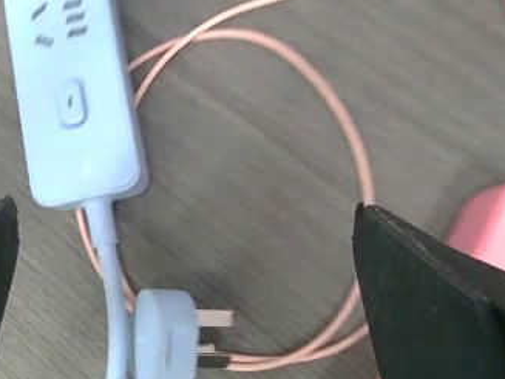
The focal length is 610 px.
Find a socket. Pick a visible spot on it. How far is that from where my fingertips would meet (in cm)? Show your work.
Where the fingertips would meet: pixel (181, 221), depth ≈ 14.9 cm
Socket: pixel (85, 155), depth ≈ 23.3 cm
Forward = object depth − fingertip depth = 23.3 − 14.9 = 8.4 cm
Right of the fingertips ≈ -3.8 cm
Down from the fingertips ≈ -1.5 cm
Distance = √(forward² + right² + down²) = √(8.4² + (-3.8)² + (-1.5)²) = 9.3 cm
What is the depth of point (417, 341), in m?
0.107
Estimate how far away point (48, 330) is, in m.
0.253
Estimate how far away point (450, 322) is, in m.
0.094
